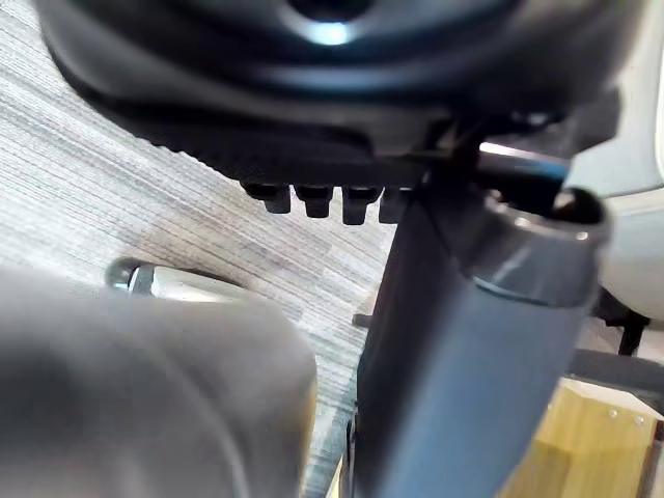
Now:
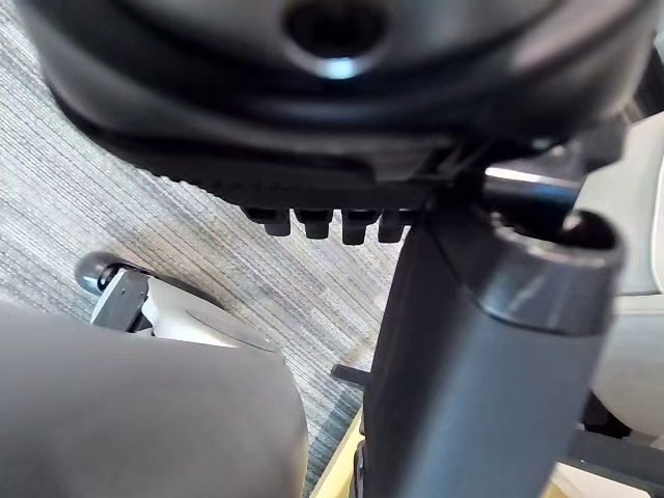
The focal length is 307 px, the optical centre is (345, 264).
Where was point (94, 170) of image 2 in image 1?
[90, 184]
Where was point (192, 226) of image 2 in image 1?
[193, 216]
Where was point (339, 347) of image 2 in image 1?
[355, 297]
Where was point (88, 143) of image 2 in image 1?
[75, 158]
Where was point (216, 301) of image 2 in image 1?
[234, 281]
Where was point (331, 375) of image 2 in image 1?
[352, 324]
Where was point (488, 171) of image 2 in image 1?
moved
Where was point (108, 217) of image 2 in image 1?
[117, 225]
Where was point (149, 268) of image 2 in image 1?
[167, 264]
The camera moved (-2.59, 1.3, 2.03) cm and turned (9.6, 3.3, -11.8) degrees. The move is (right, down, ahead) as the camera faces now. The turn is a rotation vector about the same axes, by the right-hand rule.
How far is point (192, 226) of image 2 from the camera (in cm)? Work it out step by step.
Match in image 1: (193, 216)
Lens distortion: small
With the camera's turn undone = (193, 216) rotated by (-9.6, -3.3, 11.8) degrees = (182, 235)
Disparity in x = 182 - 192 = -10 px
Pixels from centre = 182 - 345 = -163 px
Depth = (focal length · move right - pixels from centre · move ahead) / disparity = (307 · (-2.59) - (-163) · 2.03) / (-10) = (-795.13 - (-330.89)) / (-10) = -464.24 / (-10) = 46.4 cm
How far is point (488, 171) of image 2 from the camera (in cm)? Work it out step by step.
Match in image 1: it moved, so can't triangulate
Estimated depth ≈ 5.0 cm
